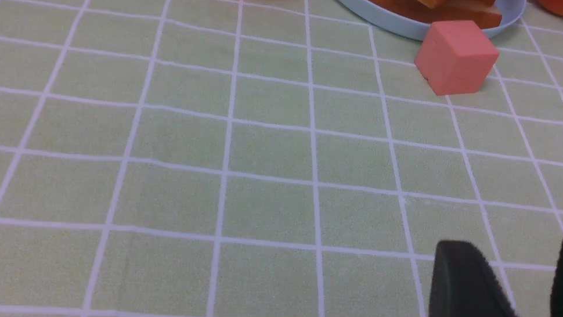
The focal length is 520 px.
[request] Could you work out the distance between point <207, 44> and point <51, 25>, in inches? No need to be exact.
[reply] 3
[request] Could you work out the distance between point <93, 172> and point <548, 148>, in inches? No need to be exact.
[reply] 11
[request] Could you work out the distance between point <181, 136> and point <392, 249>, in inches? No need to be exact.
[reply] 5
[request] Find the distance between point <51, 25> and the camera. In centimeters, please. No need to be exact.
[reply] 31
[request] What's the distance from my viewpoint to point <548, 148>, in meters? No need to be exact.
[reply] 0.33
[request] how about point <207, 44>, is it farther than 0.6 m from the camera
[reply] Nope.
